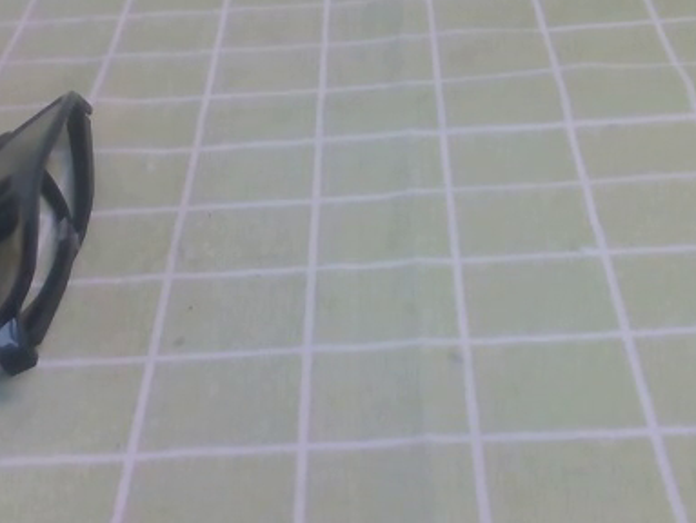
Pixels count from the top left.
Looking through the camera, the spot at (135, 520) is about 0.289 meters away.
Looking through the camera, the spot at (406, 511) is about 0.282 meters away.
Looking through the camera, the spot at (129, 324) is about 0.351 meters away.
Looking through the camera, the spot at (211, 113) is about 0.448 meters away.
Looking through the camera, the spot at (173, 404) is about 0.321 meters away.
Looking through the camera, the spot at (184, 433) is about 0.312 meters away.
